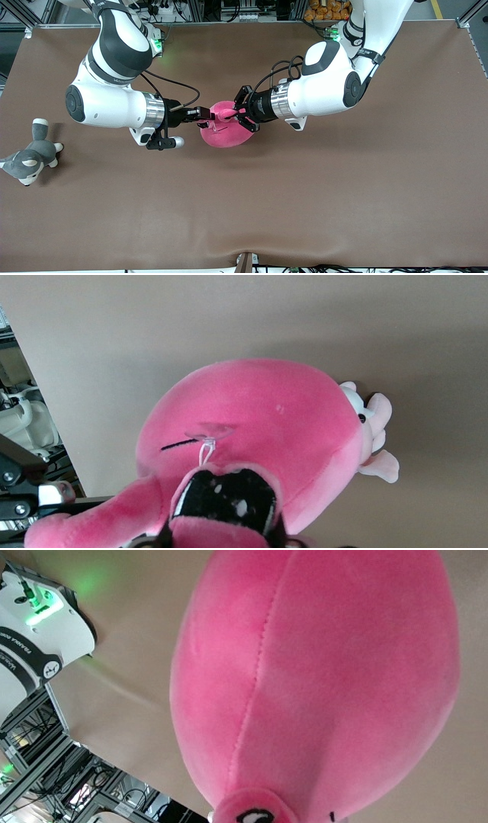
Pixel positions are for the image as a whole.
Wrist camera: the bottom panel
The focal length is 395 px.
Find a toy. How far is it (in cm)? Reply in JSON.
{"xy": [316, 649], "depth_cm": 14.6}
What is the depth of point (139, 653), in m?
0.788
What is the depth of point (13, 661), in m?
0.695
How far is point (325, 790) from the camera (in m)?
0.150
